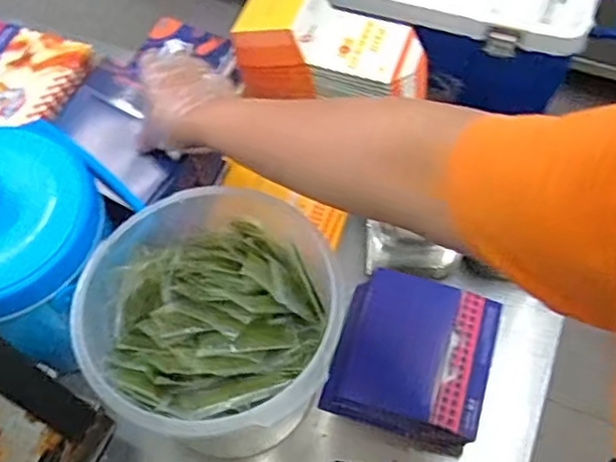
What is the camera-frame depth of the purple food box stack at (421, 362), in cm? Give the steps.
Edges: (440, 283), (392, 433)
Actual span across the line of sight ≈ 19.0 cm
Span in the image = sqrt((440 - 392)^2 + (433 - 283)^2) = 157 px
Focal length ≈ 650 px
Depth = focal length * actual span / span in the image = 650 * 19.0 / 157 = 78.7 cm
